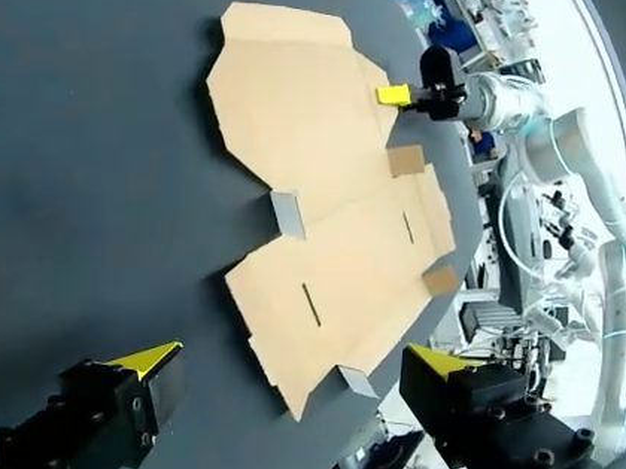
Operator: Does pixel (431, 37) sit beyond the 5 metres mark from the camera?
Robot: no
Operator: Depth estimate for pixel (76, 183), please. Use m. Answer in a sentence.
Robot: Relative to the camera, pixel (76, 183) sits at a depth of 0.15 metres.
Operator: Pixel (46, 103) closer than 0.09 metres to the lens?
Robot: no
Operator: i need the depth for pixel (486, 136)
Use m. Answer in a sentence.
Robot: From the viewpoint of this photo, pixel (486, 136) is 3.79 metres away.
